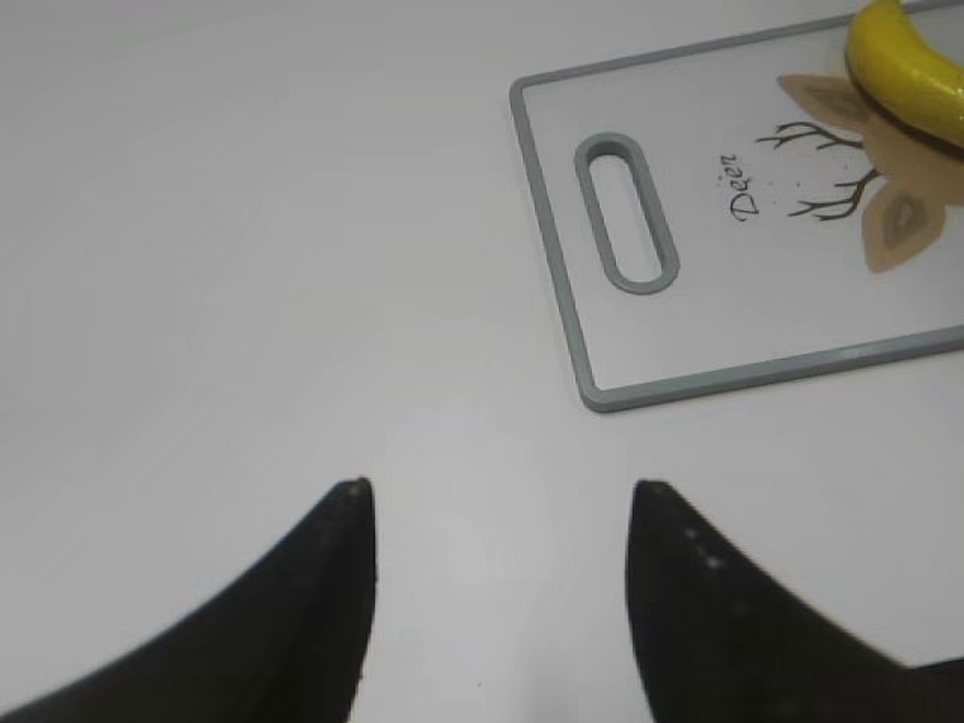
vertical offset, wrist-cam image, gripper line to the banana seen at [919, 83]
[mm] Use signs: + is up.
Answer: 61
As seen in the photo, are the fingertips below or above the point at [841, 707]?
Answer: Above.
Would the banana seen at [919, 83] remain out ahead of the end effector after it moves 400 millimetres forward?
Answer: No.
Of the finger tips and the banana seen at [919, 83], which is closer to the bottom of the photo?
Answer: The finger tips.
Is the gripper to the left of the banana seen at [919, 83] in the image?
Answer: Yes.
